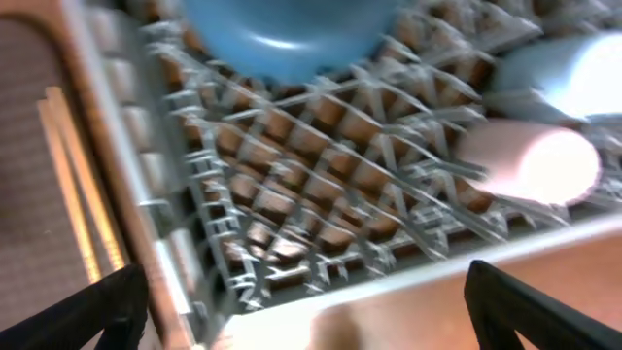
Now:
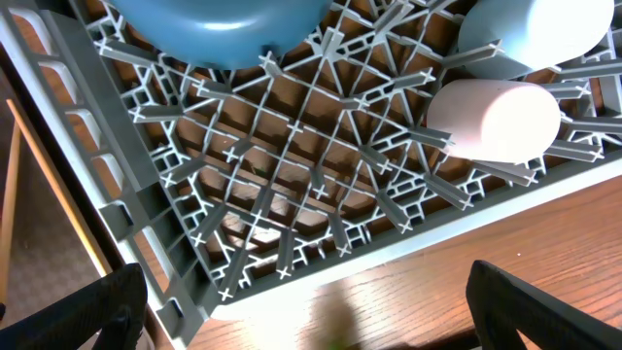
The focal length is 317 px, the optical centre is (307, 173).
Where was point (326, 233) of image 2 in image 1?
[346, 253]
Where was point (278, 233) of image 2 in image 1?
[301, 248]
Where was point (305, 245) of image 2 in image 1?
[327, 262]
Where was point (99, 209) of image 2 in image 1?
[140, 205]
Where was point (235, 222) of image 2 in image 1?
[259, 232]
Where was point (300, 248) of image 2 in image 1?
[322, 264]
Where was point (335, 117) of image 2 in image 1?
[369, 140]
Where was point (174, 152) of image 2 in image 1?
[209, 157]
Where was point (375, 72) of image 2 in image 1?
[415, 102]
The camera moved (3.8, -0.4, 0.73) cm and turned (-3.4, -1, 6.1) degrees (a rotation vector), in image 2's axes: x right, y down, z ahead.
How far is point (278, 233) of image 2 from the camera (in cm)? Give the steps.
Match in image 1: (301, 248)
Lens distortion: small
With the camera's turn undone = (301, 248) rotated by (3.4, 1, -6.1) degrees = (313, 228)
Parallax in x = 313 - 278 = 35 px
Pixels from centre = 313 - 307 = 6 px
Depth = (focal length * move right - pixels from centre * move ahead) / parallax = (317 * 3.8 - 6 * 0.73) / 35 = (1204.6 - 4.38) / 35 = 1200.22 / 35 = 34.3 cm
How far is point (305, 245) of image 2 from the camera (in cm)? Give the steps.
Match in image 1: (327, 262)
Lens distortion: small
With the camera's turn undone = (327, 262) rotated by (3.4, 1, -6.1) degrees = (340, 239)
Parallax in x = 340 - 305 = 35 px
Pixels from centre = 340 - 307 = 33 px
Depth = (focal length * move right - pixels from centre * move ahead) / parallax = (317 * 3.8 - 33 * 0.73) / 35 = (1204.6 - 24.09) / 35 = 1180.51 / 35 = 33.7 cm
